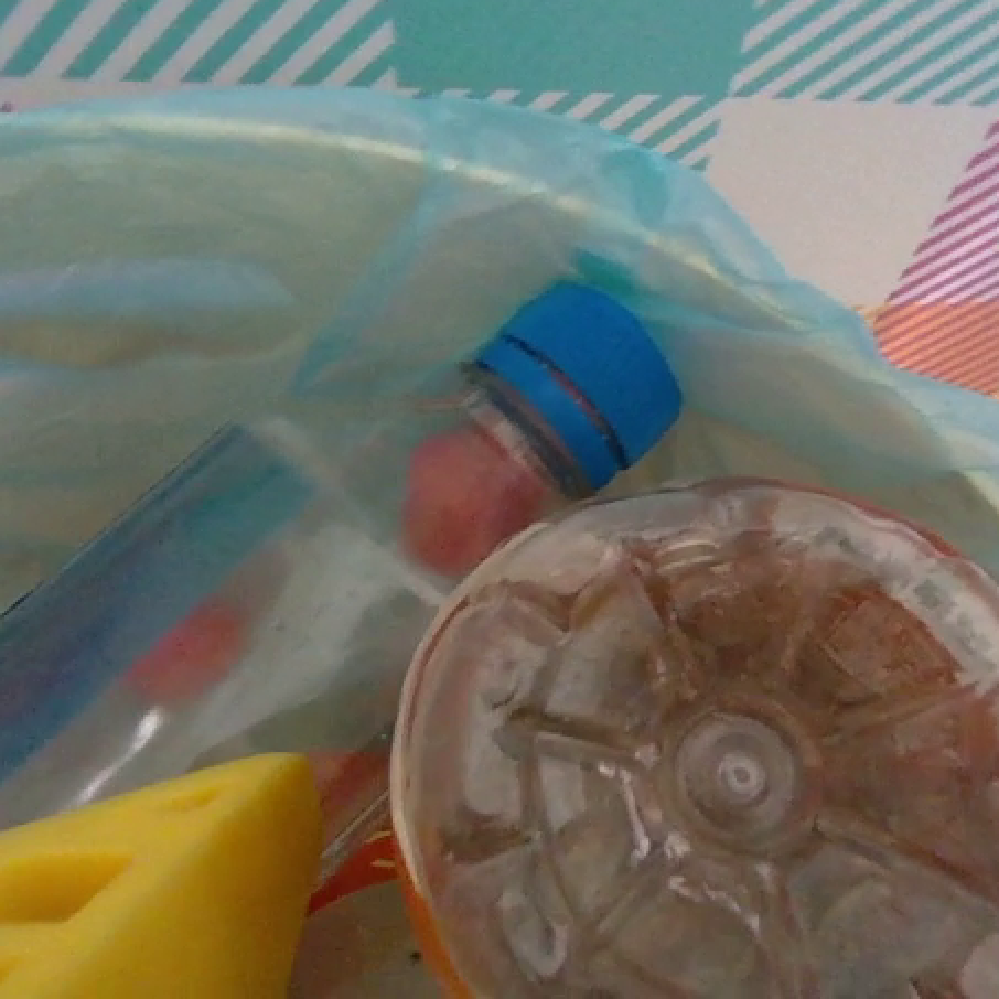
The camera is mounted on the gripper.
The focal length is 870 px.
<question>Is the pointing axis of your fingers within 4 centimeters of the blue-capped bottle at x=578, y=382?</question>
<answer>yep</answer>
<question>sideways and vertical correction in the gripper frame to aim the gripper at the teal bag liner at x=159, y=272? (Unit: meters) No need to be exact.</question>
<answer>0.08 to the left, 0.04 up</answer>
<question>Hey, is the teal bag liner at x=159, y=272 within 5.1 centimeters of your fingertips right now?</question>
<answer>nope</answer>
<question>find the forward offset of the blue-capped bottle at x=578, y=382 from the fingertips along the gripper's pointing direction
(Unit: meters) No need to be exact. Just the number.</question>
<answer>0.06</answer>
